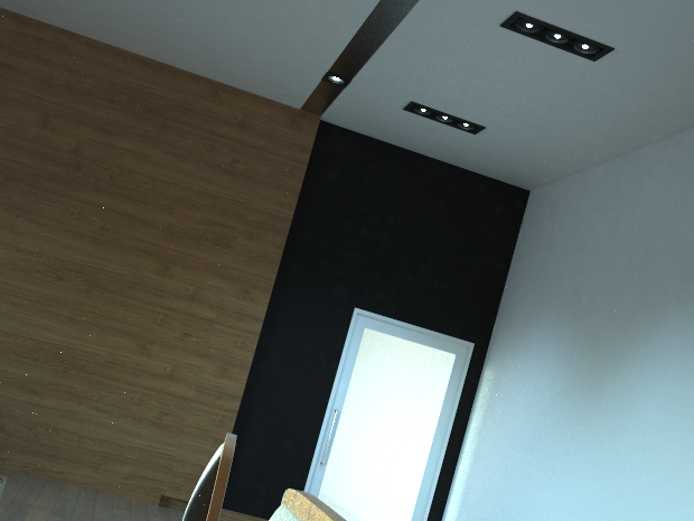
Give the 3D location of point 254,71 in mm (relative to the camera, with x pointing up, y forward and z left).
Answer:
(1543, 8324, 760)

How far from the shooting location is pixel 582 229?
320 inches

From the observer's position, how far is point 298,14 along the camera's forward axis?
6863 millimetres

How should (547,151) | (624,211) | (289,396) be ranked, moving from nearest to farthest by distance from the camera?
(624,211) → (547,151) → (289,396)

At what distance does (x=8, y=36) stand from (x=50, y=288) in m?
2.14

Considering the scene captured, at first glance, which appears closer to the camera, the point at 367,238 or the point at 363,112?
the point at 363,112

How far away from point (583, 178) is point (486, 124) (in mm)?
1038

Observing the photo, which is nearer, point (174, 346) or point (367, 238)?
point (174, 346)

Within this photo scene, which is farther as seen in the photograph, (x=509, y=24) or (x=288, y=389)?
(x=288, y=389)

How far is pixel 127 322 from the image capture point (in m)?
8.52

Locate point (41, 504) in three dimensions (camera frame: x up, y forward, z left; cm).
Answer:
(-174, 695, 219)

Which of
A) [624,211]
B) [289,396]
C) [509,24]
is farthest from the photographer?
[289,396]

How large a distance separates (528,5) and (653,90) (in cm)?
120

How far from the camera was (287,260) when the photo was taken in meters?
8.98

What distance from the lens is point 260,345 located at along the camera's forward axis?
886cm

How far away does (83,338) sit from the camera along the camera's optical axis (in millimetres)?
8428

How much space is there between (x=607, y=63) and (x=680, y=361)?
1884mm

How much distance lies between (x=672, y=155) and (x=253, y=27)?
311 cm

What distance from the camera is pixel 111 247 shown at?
28.1ft

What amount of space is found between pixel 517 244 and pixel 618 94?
2916 mm

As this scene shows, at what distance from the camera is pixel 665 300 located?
649 cm

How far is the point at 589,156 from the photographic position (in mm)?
8089

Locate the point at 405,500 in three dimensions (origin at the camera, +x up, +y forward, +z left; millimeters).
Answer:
(-2223, 9059, -548)
